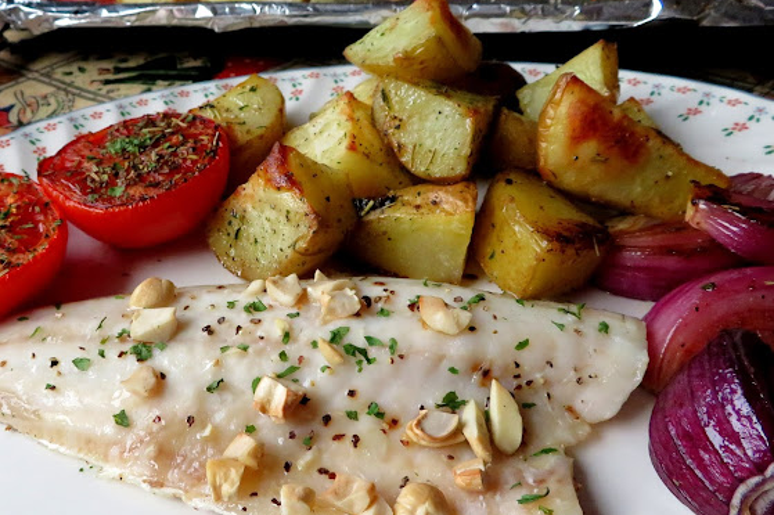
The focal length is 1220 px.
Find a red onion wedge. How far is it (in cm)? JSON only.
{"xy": [657, 256], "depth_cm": 34.5}
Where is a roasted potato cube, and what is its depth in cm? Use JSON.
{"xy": [614, 155], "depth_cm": 34.8}
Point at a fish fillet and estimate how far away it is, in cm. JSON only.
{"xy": [319, 403], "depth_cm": 31.1}
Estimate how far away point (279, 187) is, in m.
0.353
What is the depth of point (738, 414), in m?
0.284
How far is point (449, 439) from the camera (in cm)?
30.5
